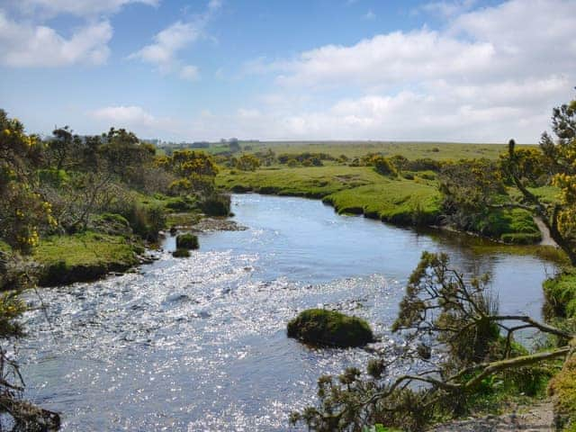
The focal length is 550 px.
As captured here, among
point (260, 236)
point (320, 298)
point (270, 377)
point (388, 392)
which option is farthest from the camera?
point (260, 236)

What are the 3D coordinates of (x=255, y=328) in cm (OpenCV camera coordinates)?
(-142, 485, 2398)

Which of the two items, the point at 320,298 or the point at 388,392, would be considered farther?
the point at 320,298

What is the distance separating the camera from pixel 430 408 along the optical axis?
1265 centimetres

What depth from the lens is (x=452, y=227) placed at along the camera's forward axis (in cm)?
5425

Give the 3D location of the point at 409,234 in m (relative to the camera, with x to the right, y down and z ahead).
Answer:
(11.28, 1.72, 51.59)

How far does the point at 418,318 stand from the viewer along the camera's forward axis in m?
13.9

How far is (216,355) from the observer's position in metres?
20.8

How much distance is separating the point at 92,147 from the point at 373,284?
5059 centimetres

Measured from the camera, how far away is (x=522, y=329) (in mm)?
22062

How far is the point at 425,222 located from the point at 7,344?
4426cm

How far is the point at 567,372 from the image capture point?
33.3 ft

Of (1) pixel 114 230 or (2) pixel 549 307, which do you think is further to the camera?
(1) pixel 114 230

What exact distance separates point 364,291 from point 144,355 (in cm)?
1356

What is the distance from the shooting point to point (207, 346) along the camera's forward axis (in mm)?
21797

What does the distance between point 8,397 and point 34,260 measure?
16.2 metres

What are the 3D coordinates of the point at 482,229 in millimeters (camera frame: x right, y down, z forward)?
(17697, 1185, 50281)

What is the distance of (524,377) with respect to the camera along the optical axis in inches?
581

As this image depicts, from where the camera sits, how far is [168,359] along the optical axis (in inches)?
800

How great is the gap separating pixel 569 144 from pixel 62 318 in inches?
829

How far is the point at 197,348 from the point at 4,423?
25.0 feet

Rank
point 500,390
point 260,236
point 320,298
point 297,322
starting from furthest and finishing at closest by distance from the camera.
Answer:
point 260,236 → point 320,298 → point 297,322 → point 500,390

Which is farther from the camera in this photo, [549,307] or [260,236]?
[260,236]
